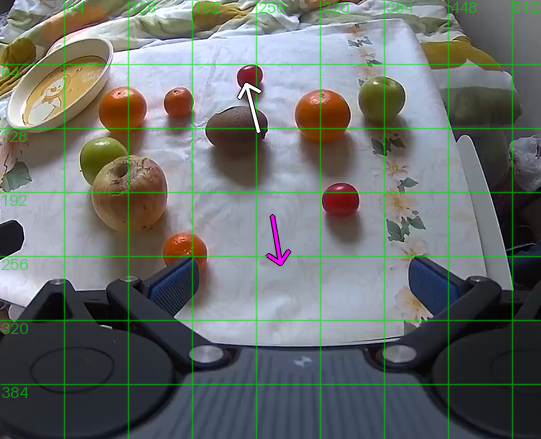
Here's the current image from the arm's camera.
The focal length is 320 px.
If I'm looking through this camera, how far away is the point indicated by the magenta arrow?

28 centimeters, roughly.

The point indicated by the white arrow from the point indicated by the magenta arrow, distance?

Best guess: 22 centimeters.

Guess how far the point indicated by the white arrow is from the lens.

The camera is 36 centimeters from the point indicated by the white arrow.

